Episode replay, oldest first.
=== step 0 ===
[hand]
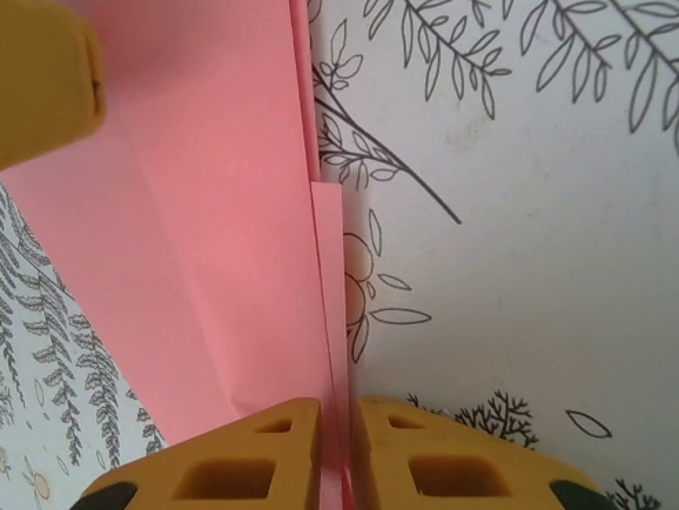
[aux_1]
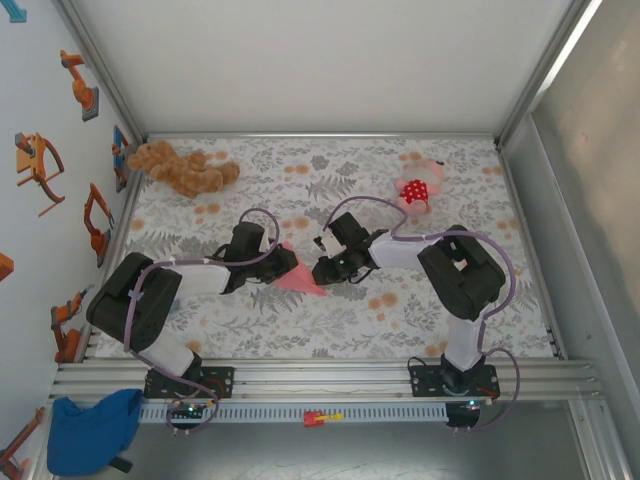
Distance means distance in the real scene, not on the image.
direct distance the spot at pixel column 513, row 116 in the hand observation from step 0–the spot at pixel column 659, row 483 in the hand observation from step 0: 2 inches
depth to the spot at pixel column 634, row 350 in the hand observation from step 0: 3 inches
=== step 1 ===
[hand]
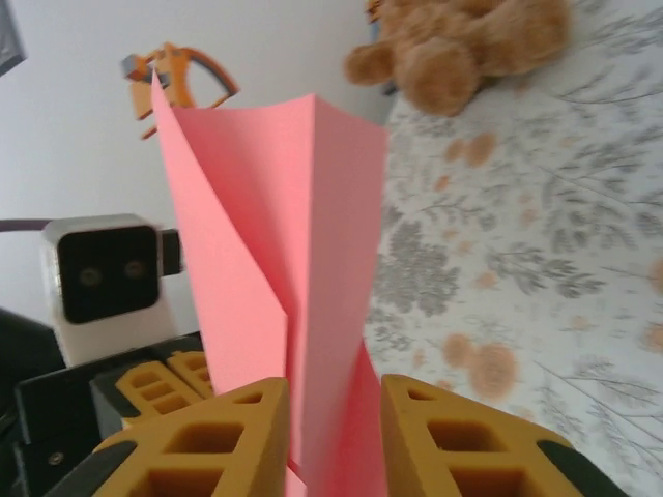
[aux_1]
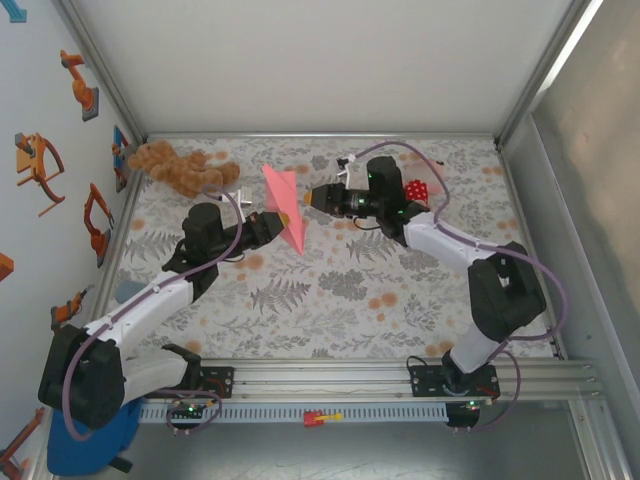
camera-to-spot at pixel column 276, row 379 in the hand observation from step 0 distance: 4 inches
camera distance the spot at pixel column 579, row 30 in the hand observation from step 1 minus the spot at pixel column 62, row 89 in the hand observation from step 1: -7 inches
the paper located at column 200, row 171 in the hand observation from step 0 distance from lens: 4 inches
